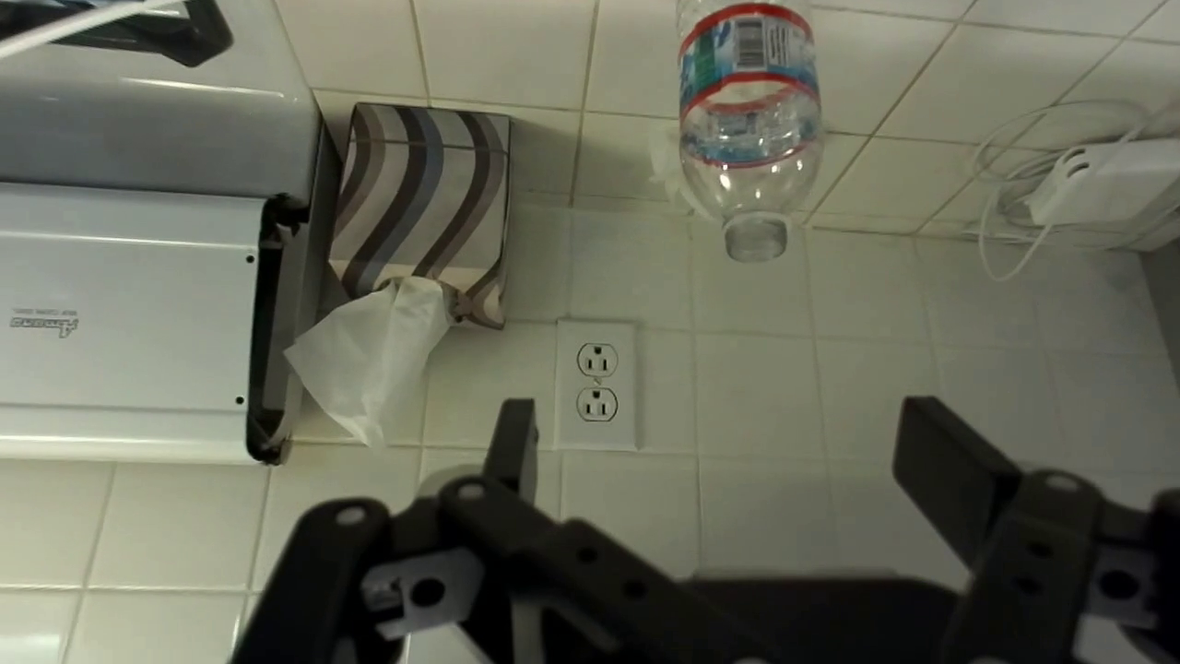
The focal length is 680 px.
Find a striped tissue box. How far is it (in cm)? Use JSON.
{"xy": [424, 192], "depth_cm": 47.7}
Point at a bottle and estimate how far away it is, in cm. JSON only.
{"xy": [751, 127], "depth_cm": 27.8}
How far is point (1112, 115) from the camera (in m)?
0.490
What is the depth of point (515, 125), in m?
0.517
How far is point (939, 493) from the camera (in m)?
0.140
